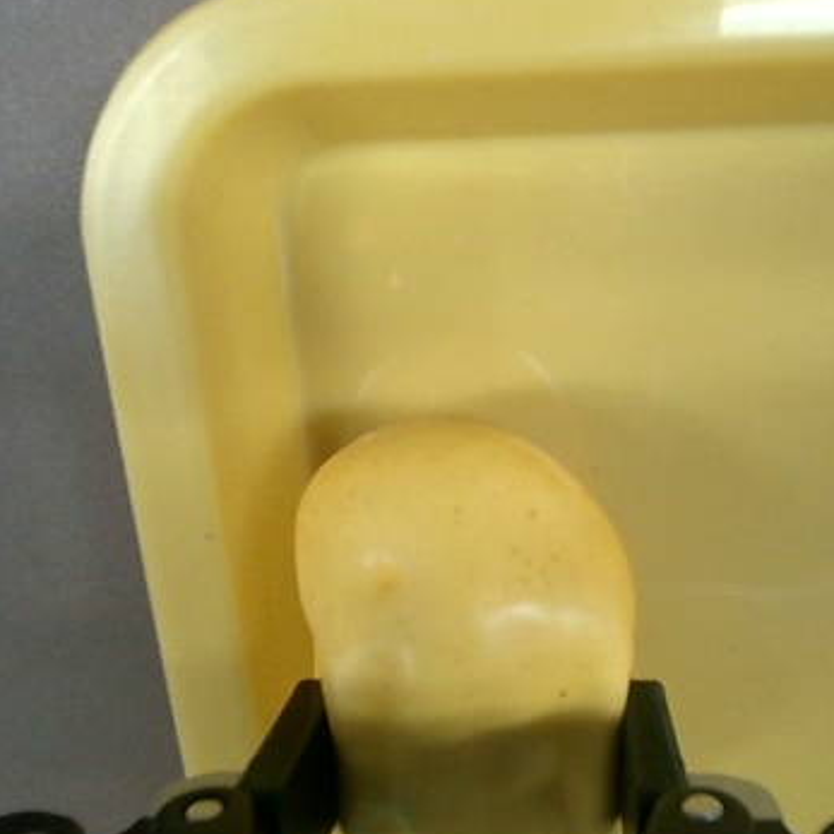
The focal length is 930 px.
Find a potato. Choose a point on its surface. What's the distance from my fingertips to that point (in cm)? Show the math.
Where the fingertips would meet: at (479, 770), depth ≈ 16.4 cm
Potato: at (465, 578), depth ≈ 13.7 cm
Ahead = object depth - fingertip depth = 13.7 - 16.4 = -2.7 cm
Right of the fingertips ≈ 0.0 cm
Down from the fingertips ≈ -3.9 cm
Distance = sqrt(ahead^2 + right^2 + down^2) = sqrt((-2.7)^2 + 0.0^2 + (-3.9)^2) = 4.7 cm
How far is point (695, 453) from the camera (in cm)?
18.8
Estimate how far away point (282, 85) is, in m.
0.153
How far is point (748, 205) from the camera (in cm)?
17.4
